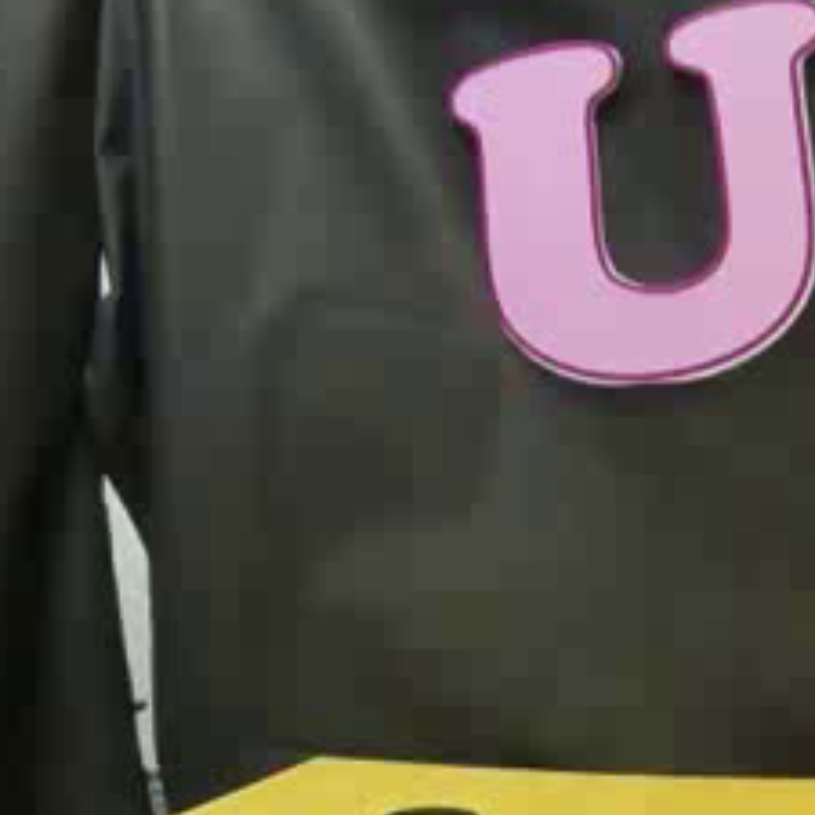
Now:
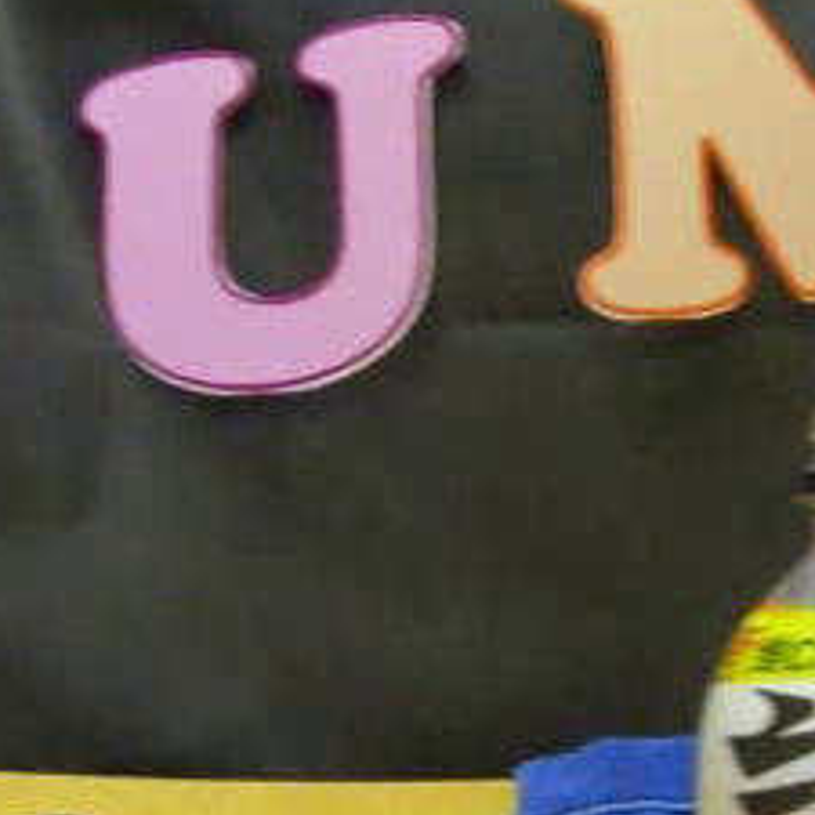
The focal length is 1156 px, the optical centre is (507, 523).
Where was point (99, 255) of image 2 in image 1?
[481, 247]
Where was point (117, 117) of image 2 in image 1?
[488, 110]
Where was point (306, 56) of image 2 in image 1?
[673, 42]
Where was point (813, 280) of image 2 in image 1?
out of view
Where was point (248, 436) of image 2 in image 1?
[638, 428]
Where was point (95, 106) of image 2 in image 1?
[465, 100]
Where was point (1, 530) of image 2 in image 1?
[393, 523]
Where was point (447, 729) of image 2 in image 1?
out of view
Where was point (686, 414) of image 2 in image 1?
out of view
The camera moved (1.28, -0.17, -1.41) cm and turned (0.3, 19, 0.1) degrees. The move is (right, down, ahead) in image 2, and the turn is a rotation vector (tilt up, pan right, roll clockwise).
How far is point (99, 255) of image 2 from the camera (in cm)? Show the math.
In image 1: (481, 247)
Lens distortion: too large to triangulate
Depth ≈ 84.5 cm
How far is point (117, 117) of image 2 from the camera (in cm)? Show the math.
In image 1: (488, 110)
Lens distortion: too large to triangulate
Depth ≈ 84.7 cm
